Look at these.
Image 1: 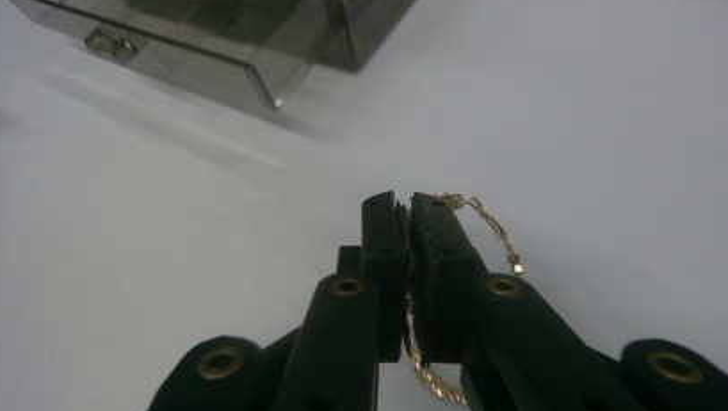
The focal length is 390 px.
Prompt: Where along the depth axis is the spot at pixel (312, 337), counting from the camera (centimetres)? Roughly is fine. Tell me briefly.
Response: Estimated at 6cm.

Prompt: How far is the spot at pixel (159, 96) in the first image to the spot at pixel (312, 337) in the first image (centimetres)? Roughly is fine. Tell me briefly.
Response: 26cm or so.

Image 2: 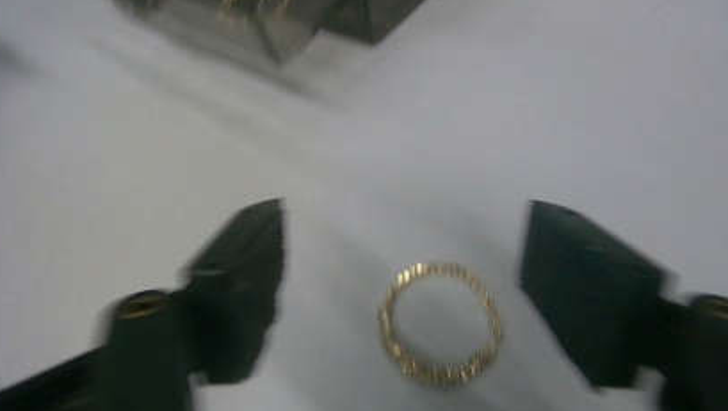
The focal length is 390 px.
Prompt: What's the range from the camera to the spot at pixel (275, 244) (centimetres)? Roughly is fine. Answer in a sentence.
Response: The spot at pixel (275, 244) sits about 9cm away.

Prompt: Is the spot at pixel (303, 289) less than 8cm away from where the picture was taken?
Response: no

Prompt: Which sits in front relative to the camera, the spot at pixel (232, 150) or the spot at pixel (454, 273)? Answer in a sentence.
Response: That would be the spot at pixel (454, 273).

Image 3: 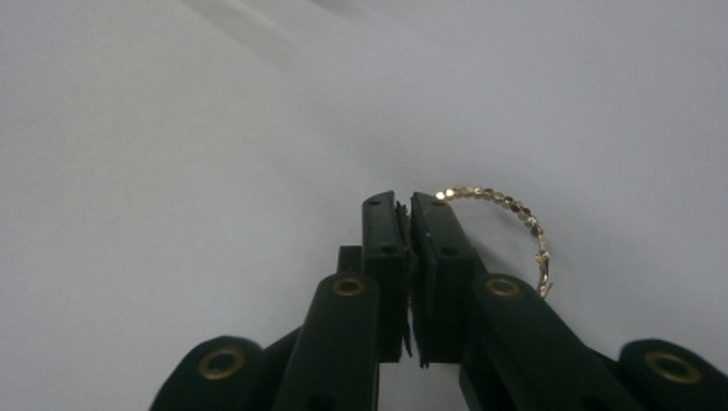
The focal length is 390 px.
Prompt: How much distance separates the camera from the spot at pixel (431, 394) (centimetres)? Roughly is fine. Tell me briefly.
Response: 11cm, roughly.

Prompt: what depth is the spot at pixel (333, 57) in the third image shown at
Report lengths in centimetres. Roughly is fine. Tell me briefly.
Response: 17cm.

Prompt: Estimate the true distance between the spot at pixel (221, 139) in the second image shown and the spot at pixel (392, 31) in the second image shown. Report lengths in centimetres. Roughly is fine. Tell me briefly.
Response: Close to 13cm.

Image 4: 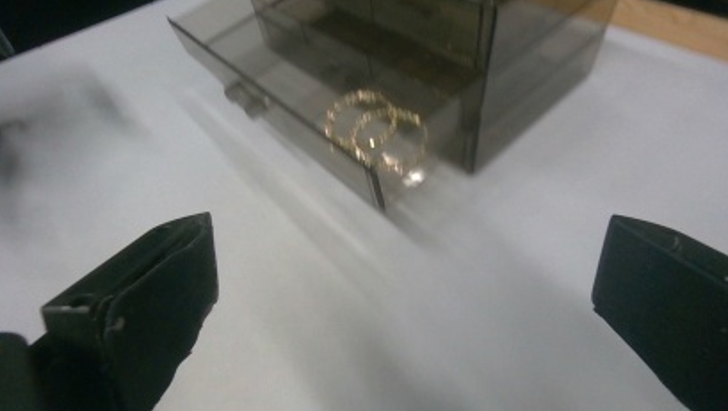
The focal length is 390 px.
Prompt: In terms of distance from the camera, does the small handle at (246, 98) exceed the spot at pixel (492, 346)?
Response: yes

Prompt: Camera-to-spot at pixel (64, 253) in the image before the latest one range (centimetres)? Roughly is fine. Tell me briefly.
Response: 14cm from the camera.

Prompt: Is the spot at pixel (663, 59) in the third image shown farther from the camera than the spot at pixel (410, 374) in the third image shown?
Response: yes

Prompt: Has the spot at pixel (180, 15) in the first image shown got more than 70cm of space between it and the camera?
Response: no

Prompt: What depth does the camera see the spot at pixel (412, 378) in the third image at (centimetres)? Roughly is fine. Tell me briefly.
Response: Roughly 11cm from the viewpoint.

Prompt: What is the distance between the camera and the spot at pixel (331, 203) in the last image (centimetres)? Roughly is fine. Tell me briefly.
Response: Maybe 24cm.

